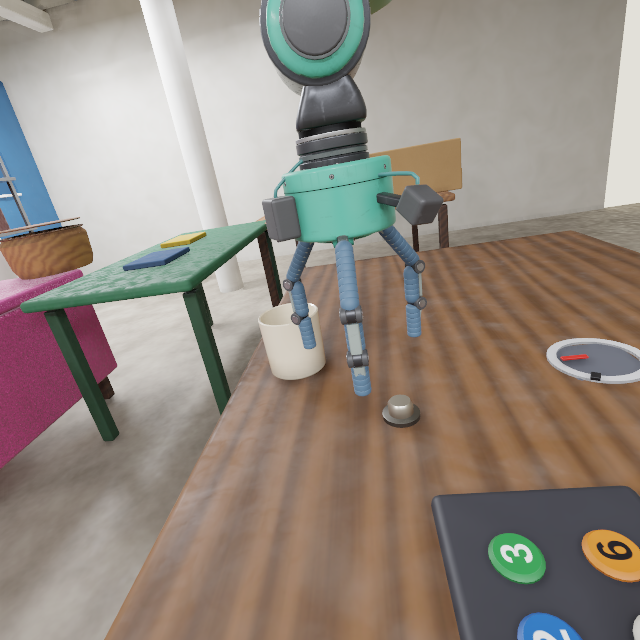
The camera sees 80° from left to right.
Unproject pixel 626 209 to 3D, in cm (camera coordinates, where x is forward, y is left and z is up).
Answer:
(454.4, -366.7, 132.2)

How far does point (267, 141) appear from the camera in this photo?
480.8 cm

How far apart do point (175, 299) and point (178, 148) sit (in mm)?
2166

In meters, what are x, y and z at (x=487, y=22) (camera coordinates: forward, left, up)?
(4.155, -1.832, 3.254)

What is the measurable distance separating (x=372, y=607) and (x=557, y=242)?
1.120 m

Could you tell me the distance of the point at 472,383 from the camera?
21.00 inches

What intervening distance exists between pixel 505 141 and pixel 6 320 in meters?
5.121

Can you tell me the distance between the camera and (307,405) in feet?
1.805

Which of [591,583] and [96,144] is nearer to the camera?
[591,583]

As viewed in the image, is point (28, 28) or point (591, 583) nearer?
point (591, 583)

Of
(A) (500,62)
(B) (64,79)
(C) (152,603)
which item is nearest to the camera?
(C) (152,603)

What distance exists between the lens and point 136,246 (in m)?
5.500

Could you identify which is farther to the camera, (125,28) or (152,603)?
(125,28)

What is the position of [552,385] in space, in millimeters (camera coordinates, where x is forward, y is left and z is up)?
(500, -306, -86)

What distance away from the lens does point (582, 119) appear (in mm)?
4430

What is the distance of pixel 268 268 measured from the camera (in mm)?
2862

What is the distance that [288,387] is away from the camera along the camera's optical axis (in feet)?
1.983

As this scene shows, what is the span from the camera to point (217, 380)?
168.6 centimetres

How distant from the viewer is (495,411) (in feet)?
1.548

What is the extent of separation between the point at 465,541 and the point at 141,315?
13.052ft

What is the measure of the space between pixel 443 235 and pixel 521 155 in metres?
2.898

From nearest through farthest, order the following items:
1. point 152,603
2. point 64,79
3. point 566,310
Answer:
1. point 152,603
2. point 566,310
3. point 64,79

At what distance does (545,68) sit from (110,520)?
565.1 cm
